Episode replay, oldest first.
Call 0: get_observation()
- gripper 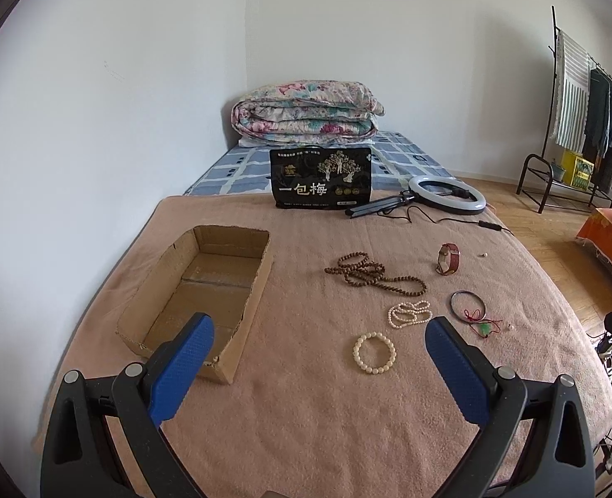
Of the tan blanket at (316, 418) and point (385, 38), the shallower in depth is the tan blanket at (316, 418).
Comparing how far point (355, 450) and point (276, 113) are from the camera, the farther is point (276, 113).
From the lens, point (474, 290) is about 15.0 inches away.
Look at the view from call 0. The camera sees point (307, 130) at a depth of 45.2 inches.
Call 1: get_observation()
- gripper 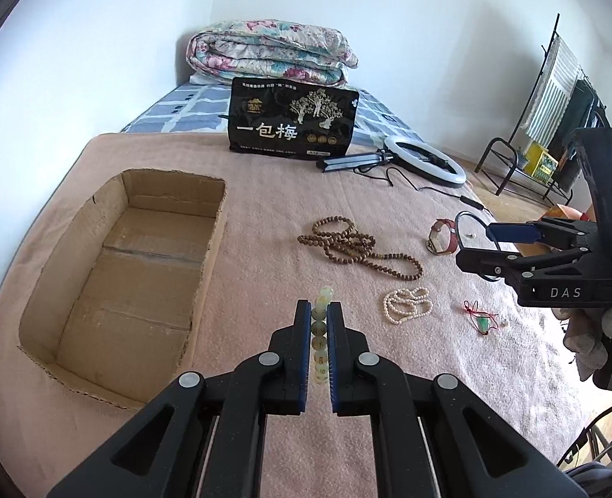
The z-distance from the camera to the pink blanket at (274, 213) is 14.1 inches.
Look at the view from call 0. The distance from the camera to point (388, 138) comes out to 53.2 inches.
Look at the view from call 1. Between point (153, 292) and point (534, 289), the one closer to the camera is point (534, 289).
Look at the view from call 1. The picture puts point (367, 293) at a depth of 11.5 inches.
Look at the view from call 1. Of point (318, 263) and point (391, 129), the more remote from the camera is point (391, 129).
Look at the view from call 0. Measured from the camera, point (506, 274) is 15.9 inches away.
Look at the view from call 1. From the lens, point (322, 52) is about 32.8 inches away.
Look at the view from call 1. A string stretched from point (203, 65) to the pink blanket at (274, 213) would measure 35.7 inches.
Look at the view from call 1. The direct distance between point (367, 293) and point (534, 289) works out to 8.0 inches.
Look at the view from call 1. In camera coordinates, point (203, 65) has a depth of 31.1 inches.
